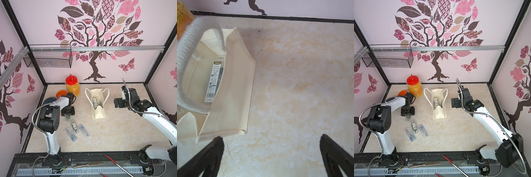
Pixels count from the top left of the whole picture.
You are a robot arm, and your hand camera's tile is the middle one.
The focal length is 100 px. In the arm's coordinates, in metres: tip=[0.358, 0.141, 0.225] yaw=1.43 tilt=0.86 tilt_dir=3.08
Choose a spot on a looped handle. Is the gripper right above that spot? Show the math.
Looped handle: pixel (179, 68)
Spot straight below the gripper: (278, 134)
Gap right in the image: about -0.082 m
Gap up in the image: about 0.056 m
Image right, in the arm's axes = (cos(yaw), sin(yaw)) = (cos(1.43), sin(1.43)) = (0.140, 0.990)
Image up, in the arm's axes = (-sin(yaw), cos(yaw)) = (-0.990, 0.140)
Move = gap right * image right + gap up * image up = -0.082 * (0.140, 0.990) + 0.056 * (-0.990, 0.140) = (-0.067, -0.073) m
Target = tip + move = (0.358, 0.141) + (-0.067, -0.073) = (0.291, 0.068) m
Length of the move = sqrt((-0.067)^2 + (-0.073)^2) = 0.099 m
Lined up (within 0.02 m)? 0.099 >= 0.02, so no
